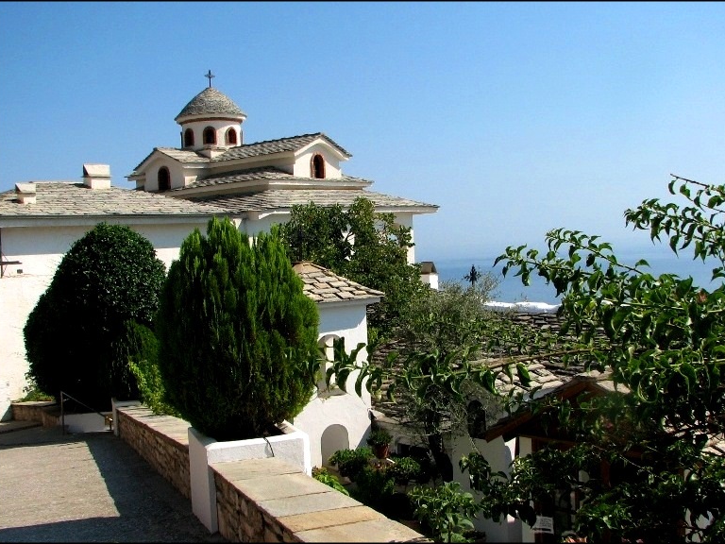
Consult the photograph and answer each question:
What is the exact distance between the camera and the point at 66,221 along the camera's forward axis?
1791 cm

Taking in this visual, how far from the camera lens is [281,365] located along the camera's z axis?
20.5 ft

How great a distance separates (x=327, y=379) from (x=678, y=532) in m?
2.92

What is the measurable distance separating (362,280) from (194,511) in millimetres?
14514

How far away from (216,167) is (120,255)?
719 inches

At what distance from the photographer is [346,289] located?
49.7 feet

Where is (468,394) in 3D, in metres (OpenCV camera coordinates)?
(1.87, 2.15, 13.85)

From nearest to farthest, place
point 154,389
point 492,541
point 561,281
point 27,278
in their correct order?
point 561,281 < point 154,389 < point 492,541 < point 27,278

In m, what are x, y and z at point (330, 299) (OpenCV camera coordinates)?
(-0.59, 0.52, 14.63)

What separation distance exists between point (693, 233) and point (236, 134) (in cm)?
2970

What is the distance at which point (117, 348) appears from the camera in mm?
12466

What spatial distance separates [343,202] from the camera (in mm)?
26657

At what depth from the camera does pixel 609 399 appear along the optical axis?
529 cm

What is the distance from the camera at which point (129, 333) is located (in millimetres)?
12622

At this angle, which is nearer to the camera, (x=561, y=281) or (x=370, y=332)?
(x=561, y=281)

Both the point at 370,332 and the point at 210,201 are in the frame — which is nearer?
the point at 370,332

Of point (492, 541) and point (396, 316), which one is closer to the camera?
point (492, 541)

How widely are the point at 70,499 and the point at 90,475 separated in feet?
3.69

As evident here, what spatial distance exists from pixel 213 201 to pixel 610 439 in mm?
23056

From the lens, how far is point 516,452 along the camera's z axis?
12.3 meters

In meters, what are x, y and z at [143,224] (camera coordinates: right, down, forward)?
(-5.53, -1.21, 19.90)

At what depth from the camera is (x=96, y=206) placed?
1932 cm

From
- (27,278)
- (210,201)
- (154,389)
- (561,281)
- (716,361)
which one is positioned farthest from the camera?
(210,201)
